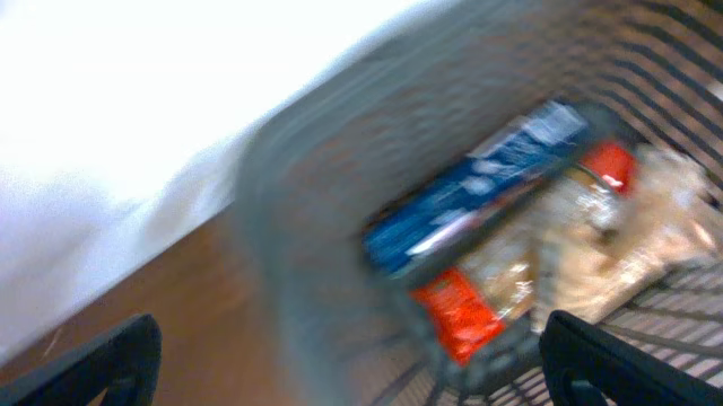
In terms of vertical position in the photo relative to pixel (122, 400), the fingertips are further up.
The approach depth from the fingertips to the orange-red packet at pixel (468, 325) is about 23.2 cm.
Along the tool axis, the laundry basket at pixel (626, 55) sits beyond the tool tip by 34.5 cm.
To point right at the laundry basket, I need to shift 27.9 cm to the right and 4.4 cm up.
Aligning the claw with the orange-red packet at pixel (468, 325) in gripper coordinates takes 11.6 cm to the right and 22.5 cm down.
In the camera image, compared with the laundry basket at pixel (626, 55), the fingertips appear lower.
